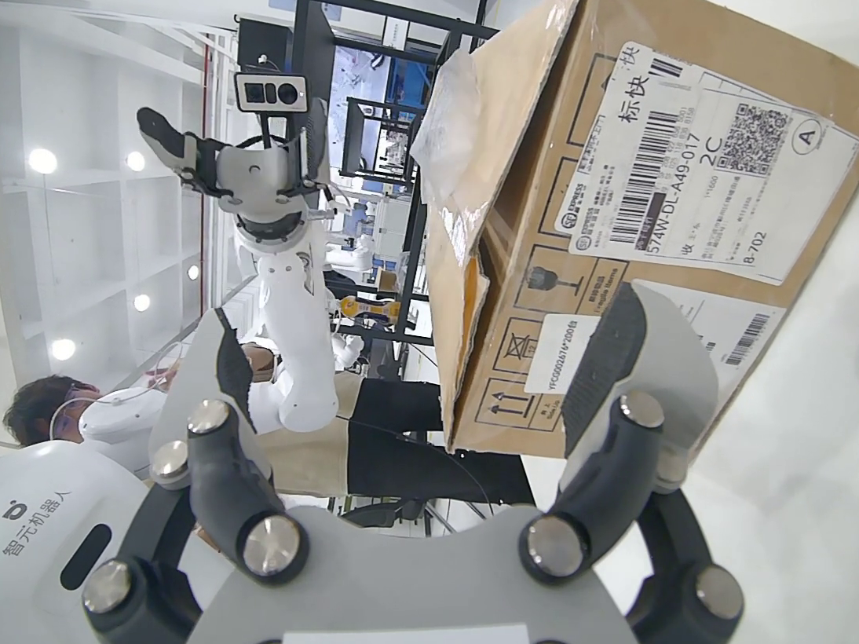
The white shipping label @ [692, 170]: how wide?
Answer:
8.0 cm
which one is more distant the white shipping label @ [692, 170] or the printed label @ [566, 334]
Answer:
the printed label
